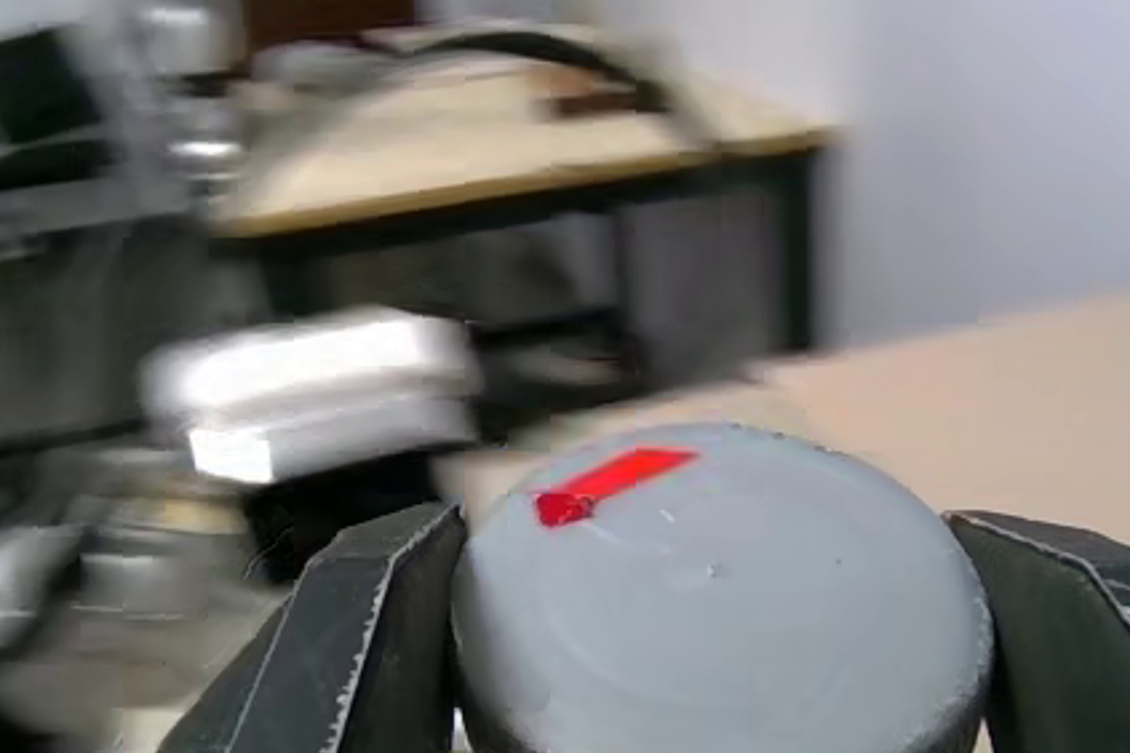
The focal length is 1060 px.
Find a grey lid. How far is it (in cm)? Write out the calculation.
Position in the image: (717, 642)
Opposite edges: (458, 652), (992, 652)
Span in pixels = 992 - 458 = 534 px
Physical span ≈ 4.4 cm
Distance from the camera = focal length * physical span / span in pixels = 1060 * 4.4 / 534 = 8.7 cm
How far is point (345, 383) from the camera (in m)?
0.17
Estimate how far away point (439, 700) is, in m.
0.09
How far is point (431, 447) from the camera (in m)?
0.18
